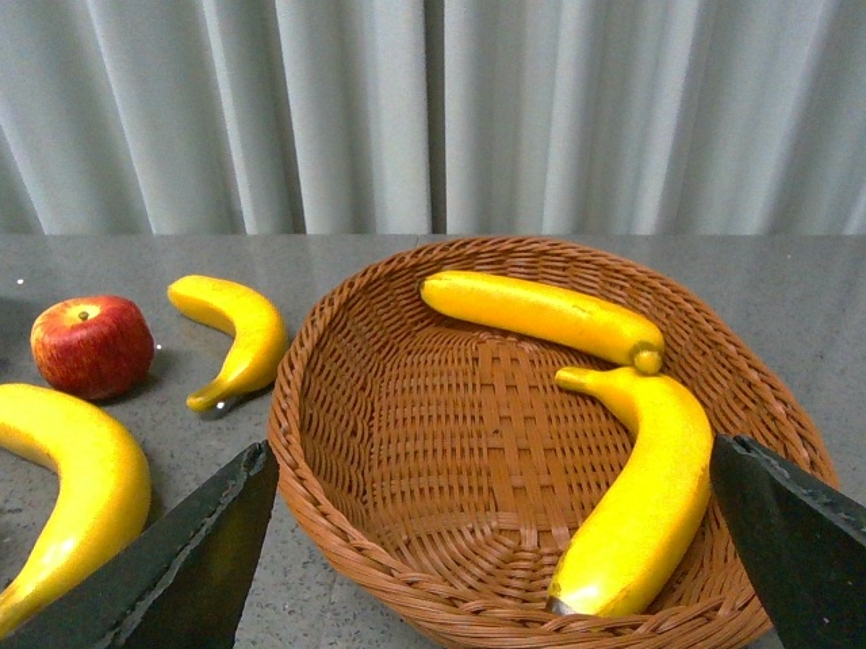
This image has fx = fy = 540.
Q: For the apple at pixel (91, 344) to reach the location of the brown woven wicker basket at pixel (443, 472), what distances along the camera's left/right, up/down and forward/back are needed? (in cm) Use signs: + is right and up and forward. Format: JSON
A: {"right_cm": 22.7, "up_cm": -6.9, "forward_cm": -5.1}
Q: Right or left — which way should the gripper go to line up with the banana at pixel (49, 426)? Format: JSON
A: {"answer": "left"}
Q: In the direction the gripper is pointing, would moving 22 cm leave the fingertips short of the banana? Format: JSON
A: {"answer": false}
